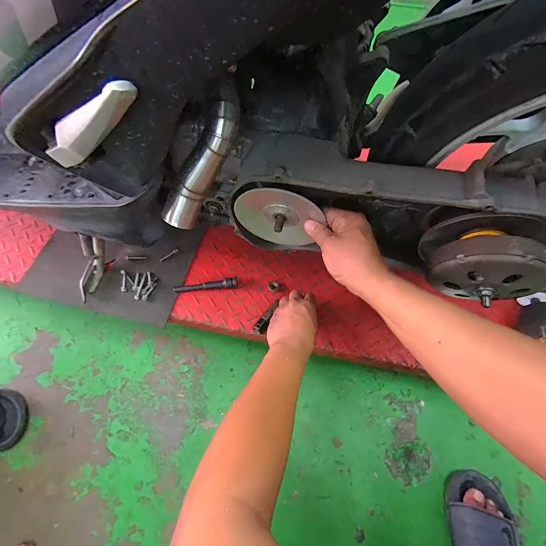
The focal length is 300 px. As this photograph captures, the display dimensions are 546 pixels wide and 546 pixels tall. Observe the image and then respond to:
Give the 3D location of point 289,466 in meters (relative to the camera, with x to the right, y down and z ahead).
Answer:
(0.031, 0.378, 0.581)

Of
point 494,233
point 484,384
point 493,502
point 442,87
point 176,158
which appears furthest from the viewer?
point 493,502

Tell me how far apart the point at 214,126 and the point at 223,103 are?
2.7cm

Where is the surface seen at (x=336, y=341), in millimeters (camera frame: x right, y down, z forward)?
(121, 131, 570)

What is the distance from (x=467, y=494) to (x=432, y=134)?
641 millimetres

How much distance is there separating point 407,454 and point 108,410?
0.631 m

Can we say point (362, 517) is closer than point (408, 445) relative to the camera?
Yes

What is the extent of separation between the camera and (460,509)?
54.2cm

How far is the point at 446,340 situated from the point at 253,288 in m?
0.388

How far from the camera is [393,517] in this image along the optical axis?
0.561 metres

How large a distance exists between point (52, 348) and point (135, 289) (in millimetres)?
280

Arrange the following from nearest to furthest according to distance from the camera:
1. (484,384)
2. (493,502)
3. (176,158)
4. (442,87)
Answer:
(484,384) → (442,87) → (176,158) → (493,502)

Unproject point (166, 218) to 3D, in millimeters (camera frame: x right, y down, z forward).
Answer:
(-144, -73, 398)

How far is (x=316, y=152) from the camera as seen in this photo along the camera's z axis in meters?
0.378

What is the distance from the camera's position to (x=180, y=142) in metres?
0.430

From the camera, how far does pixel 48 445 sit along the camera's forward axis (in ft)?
1.940

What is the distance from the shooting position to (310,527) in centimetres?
54.8

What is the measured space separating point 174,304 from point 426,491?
619 mm

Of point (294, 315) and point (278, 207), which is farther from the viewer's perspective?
point (294, 315)

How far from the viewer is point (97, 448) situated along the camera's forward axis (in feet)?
1.966

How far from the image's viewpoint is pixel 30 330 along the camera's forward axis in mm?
697

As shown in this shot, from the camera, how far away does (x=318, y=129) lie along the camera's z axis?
16.23 inches

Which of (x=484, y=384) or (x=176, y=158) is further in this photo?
(x=176, y=158)
